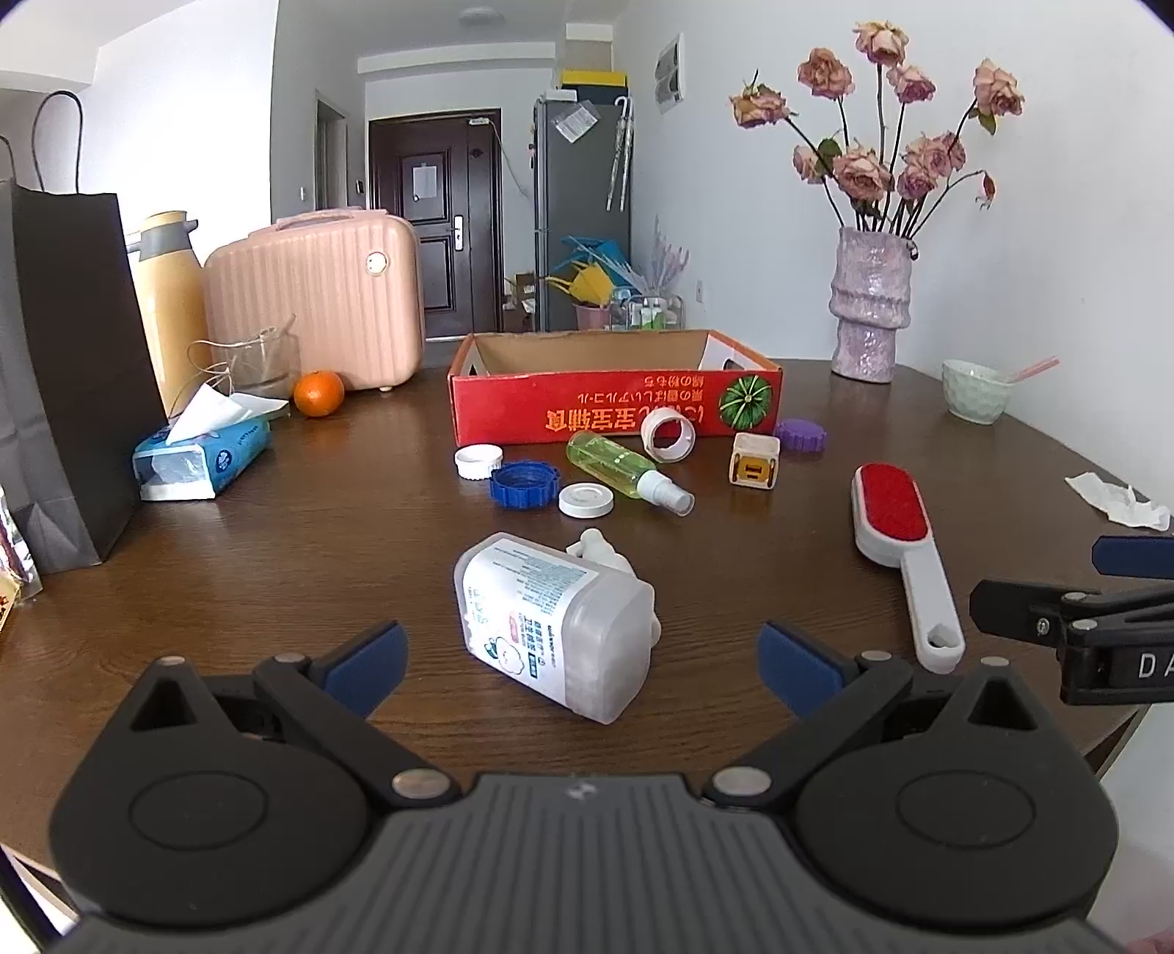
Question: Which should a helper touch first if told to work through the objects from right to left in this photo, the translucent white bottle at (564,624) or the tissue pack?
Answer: the translucent white bottle

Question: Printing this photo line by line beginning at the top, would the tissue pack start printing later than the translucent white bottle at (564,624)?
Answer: no

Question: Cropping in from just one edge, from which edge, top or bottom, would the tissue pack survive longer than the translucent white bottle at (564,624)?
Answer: bottom

